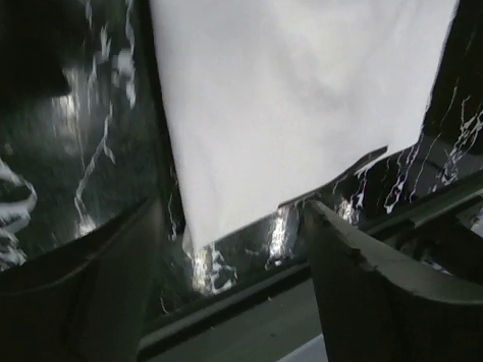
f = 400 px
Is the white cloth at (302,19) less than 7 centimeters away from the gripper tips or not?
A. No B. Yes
A. No

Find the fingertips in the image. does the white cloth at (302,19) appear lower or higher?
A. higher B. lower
A. higher

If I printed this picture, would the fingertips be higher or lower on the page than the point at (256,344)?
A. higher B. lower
A. higher

